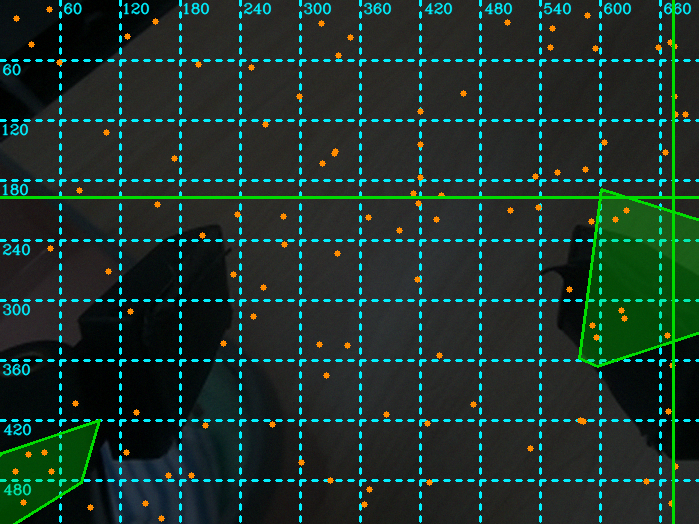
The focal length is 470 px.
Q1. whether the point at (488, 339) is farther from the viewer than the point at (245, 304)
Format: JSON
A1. {"answer": false}

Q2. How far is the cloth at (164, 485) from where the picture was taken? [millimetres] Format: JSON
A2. {"answer_mm": 192}

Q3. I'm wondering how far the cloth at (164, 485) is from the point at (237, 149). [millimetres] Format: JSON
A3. {"answer_mm": 215}

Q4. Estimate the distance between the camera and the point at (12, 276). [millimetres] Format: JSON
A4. {"answer_mm": 303}

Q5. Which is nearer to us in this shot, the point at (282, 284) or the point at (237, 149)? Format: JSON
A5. {"answer": "point at (282, 284)"}

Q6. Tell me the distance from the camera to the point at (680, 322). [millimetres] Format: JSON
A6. {"answer_mm": 70}

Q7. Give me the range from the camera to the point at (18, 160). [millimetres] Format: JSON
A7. {"answer_mm": 383}

